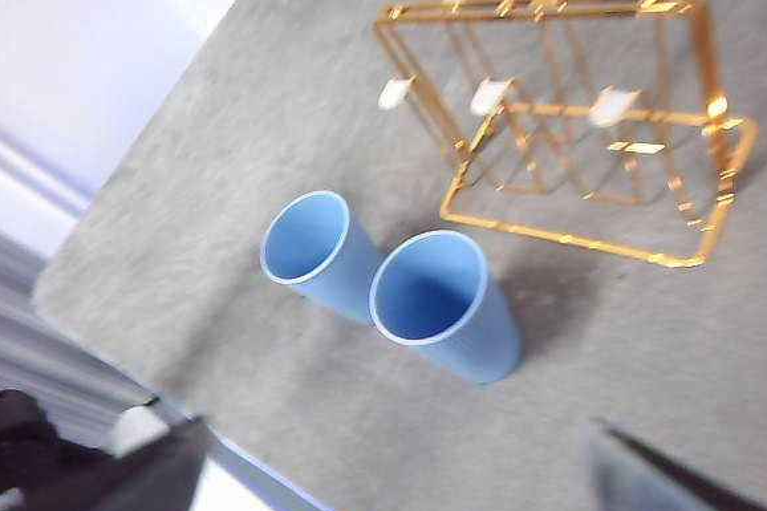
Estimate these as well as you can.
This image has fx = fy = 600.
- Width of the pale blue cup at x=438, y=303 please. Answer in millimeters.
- 75mm
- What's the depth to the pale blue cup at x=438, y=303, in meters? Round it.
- 0.45m
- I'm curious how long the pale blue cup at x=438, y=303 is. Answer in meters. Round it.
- 0.11m
